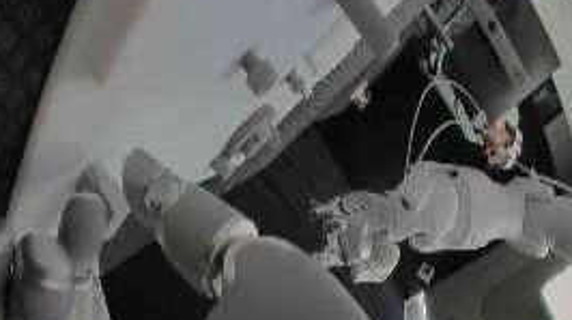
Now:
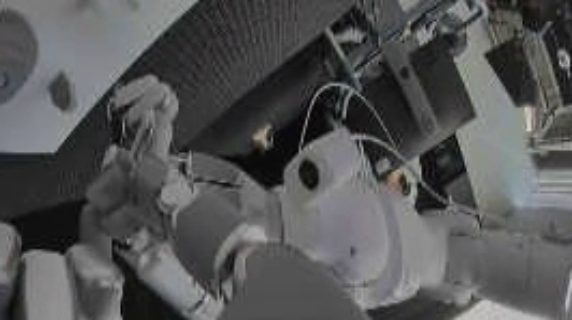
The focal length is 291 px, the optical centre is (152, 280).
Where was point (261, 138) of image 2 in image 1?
[358, 96]
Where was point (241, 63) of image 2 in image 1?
[357, 67]
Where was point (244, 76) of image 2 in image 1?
[356, 71]
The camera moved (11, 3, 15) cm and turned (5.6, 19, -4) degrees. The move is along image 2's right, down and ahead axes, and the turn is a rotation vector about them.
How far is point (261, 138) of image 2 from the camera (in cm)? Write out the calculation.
Match in image 1: (358, 96)
Lens distortion: too large to triangulate
Estimated depth: about 151.9 cm
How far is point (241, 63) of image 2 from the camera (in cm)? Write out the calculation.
Match in image 1: (357, 67)
Lens distortion: too large to triangulate
Estimated depth: about 43.6 cm
